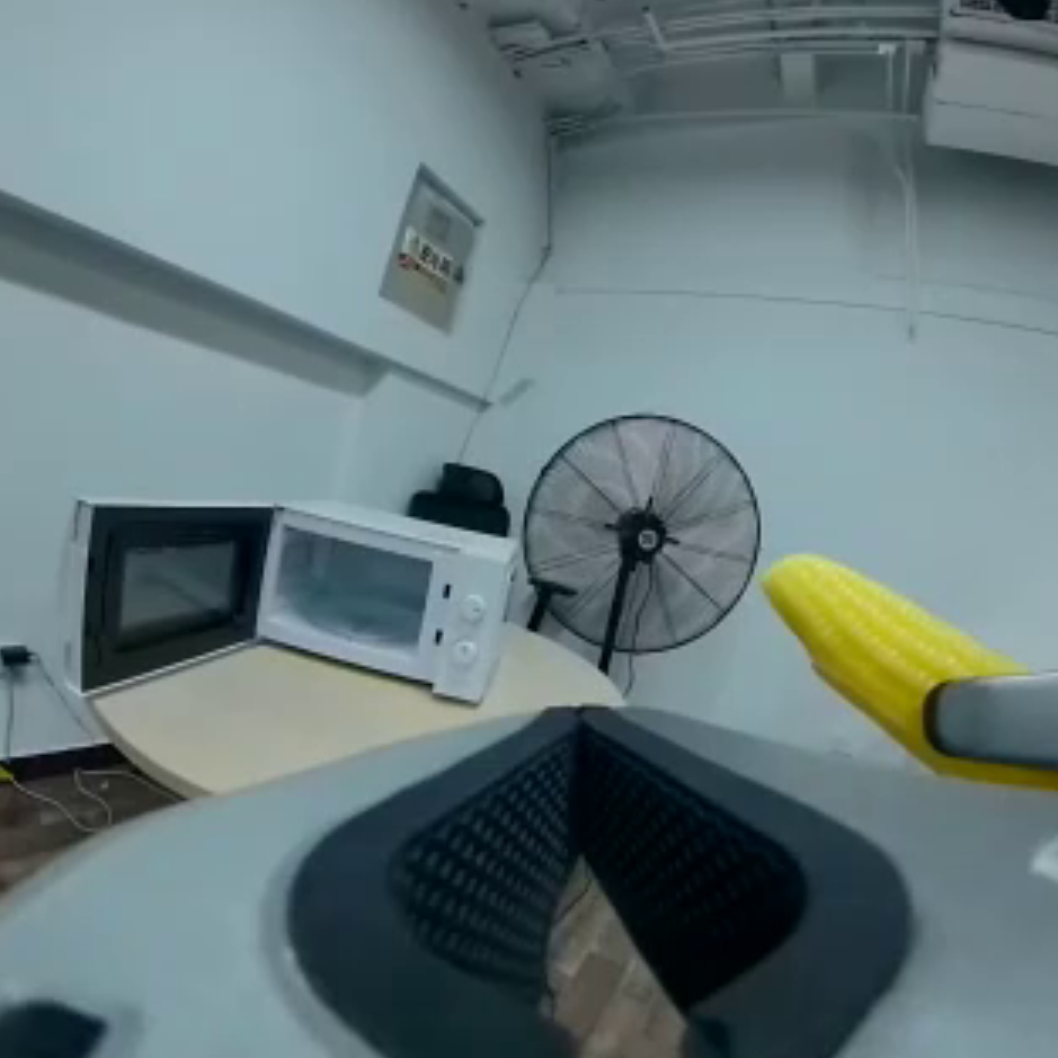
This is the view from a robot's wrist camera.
Can you tell me whether the white microwave at (167, 583) or the fan at (640, 518) is closer to the camera? The white microwave
width of the fan at (640, 518) (cm)? 74.7 cm
